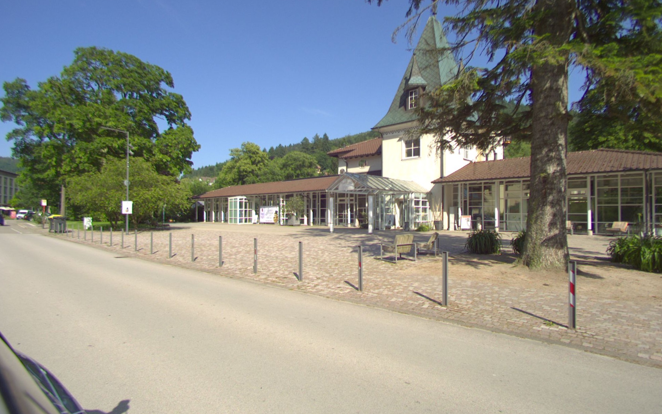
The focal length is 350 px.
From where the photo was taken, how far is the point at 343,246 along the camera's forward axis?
14.9 m

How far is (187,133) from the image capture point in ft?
142

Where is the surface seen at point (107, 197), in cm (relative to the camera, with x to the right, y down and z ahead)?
(-1750, -73, 2761)

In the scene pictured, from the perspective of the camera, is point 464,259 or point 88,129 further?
point 88,129

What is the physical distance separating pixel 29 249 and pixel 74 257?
4.98m

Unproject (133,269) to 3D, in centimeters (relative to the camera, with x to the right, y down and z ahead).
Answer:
(-563, 173, 1004)

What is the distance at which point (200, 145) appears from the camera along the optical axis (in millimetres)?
45278

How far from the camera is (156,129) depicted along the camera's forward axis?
42.8 metres

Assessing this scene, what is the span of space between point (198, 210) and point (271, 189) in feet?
64.0

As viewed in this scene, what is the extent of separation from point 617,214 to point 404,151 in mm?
13617

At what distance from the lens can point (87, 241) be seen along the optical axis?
68.0 ft

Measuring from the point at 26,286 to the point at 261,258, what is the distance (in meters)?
6.16

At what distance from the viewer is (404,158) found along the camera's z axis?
27.4 metres

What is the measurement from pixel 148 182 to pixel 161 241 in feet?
38.7

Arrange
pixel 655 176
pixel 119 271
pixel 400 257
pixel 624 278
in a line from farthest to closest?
pixel 655 176 > pixel 400 257 > pixel 119 271 > pixel 624 278

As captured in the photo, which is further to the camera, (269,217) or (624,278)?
(269,217)

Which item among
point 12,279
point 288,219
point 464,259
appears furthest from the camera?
point 288,219

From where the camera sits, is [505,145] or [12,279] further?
[505,145]

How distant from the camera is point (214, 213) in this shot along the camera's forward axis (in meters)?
48.9

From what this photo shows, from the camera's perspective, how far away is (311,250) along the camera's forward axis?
13763 mm

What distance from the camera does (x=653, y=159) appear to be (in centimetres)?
1763

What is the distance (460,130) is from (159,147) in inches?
1450

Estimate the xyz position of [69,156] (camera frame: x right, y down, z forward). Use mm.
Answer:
(-30552, -5713, 41118)
